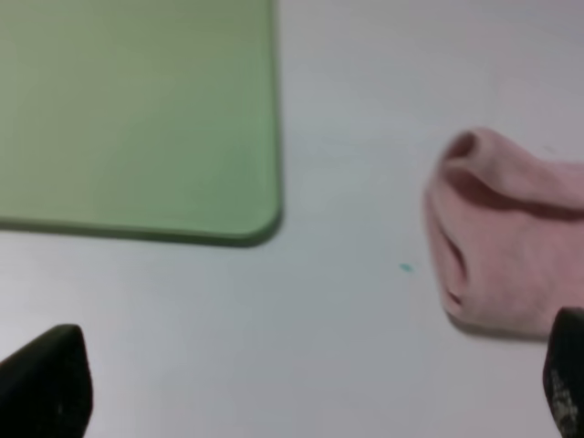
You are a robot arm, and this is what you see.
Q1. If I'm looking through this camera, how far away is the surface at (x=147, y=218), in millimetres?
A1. 381 mm

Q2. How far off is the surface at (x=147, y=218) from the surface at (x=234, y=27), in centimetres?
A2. 20.6 cm

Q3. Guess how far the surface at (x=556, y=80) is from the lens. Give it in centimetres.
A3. 51.7 cm

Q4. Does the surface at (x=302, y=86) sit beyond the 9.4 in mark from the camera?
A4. yep

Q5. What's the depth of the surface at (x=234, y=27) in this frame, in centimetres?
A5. 49.2 cm

